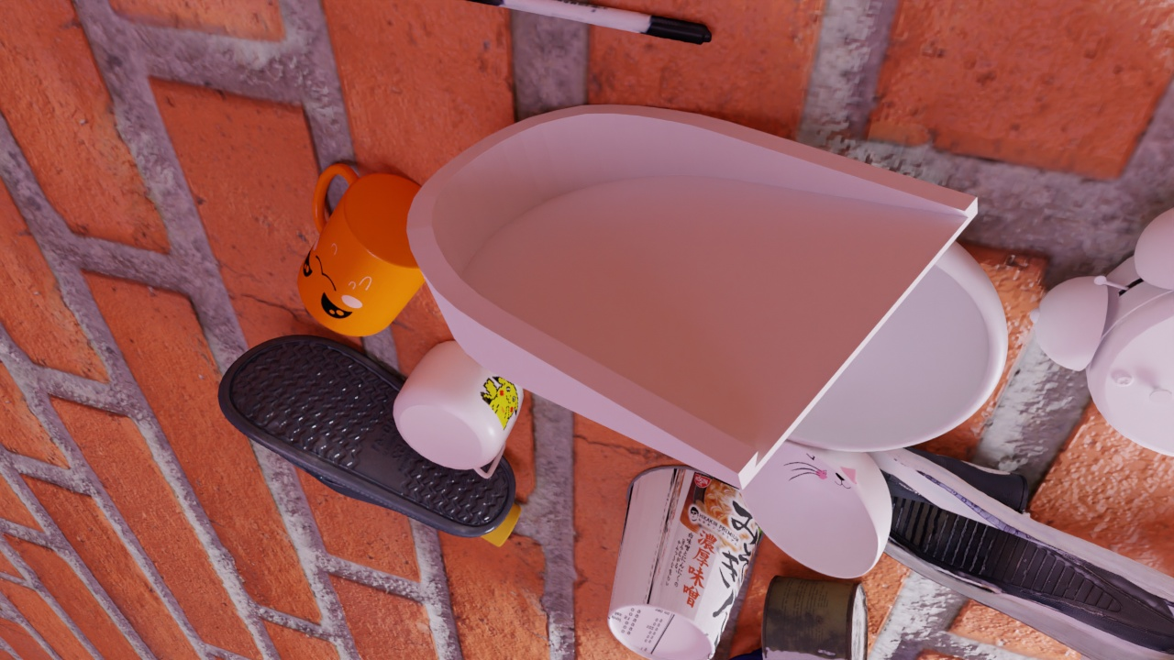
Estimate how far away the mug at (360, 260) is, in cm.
59.9
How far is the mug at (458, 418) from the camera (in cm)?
69.3
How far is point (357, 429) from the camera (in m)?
0.71
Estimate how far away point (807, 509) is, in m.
0.57
